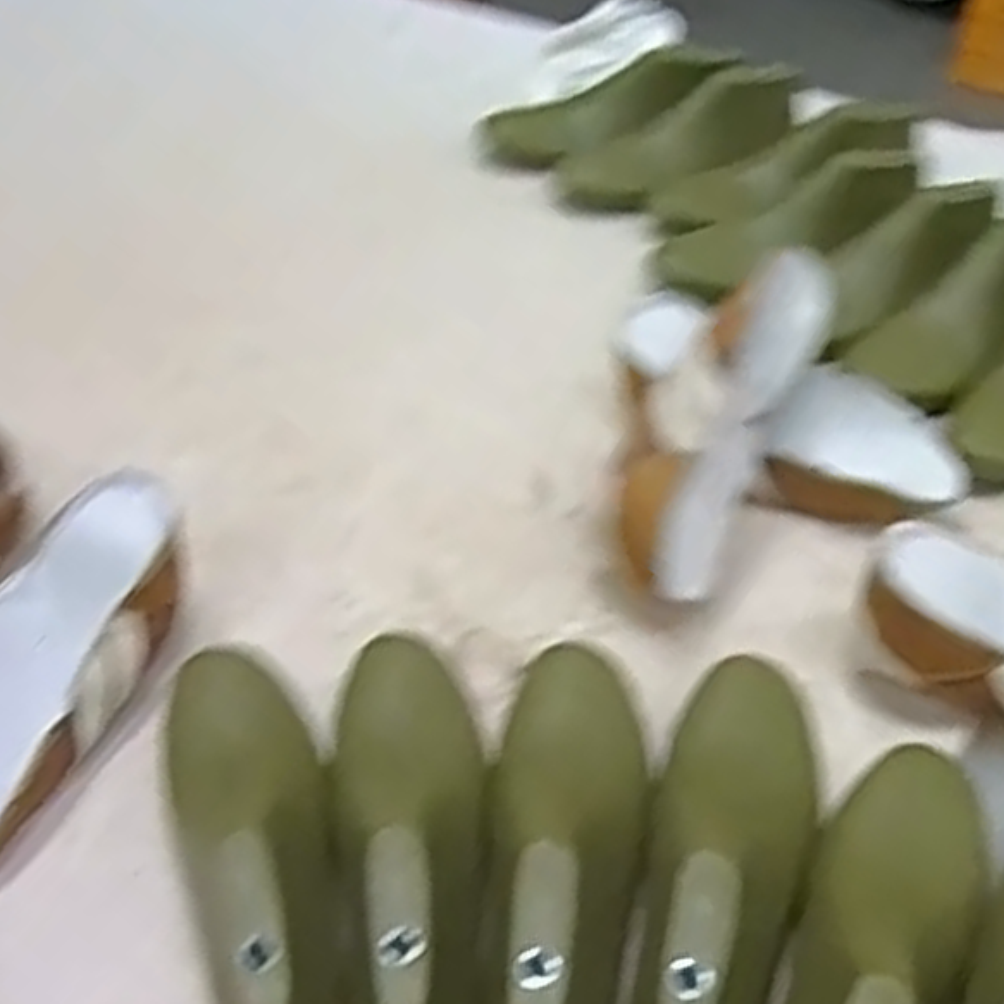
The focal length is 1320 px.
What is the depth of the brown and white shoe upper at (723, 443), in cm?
82.1
